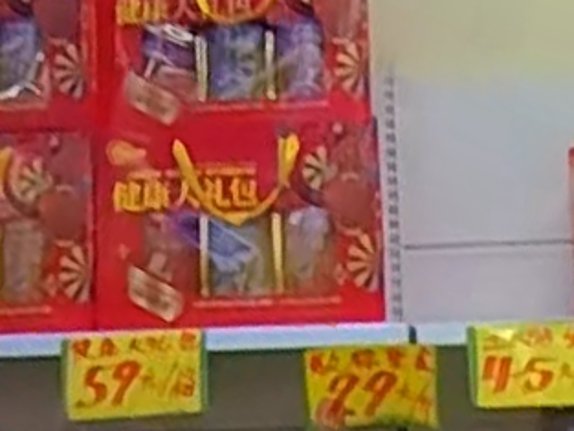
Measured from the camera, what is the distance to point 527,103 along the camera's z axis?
2.13 m

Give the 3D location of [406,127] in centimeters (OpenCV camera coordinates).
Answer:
(20.9, -15.4, 209.7)

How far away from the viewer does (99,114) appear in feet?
6.17

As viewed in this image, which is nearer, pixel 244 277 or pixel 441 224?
pixel 244 277

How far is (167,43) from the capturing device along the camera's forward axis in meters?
1.92

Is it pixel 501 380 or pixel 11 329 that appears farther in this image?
pixel 11 329

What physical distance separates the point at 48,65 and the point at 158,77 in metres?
0.17

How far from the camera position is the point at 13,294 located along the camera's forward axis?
1.84 m

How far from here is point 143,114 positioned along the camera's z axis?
6.306ft

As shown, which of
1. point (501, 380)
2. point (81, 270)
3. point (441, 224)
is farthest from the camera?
point (441, 224)

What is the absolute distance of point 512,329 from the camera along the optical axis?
1.66 meters

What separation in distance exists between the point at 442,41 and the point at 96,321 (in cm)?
78.1

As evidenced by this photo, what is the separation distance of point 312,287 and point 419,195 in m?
0.42

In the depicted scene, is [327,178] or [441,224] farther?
[441,224]

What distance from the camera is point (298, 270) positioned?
1.81 metres

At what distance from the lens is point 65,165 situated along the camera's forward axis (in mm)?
1843

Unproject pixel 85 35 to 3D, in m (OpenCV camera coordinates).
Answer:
(-0.318, -0.283, 1.882)

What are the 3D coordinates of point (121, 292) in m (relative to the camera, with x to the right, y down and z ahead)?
(-0.248, 0.115, 1.804)

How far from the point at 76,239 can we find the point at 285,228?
1.050 ft

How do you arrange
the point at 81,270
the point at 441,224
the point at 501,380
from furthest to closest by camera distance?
the point at 441,224, the point at 81,270, the point at 501,380

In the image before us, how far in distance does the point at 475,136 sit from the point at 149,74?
0.61m

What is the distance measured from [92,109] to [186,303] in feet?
1.12

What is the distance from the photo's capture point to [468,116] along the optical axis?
2129 millimetres
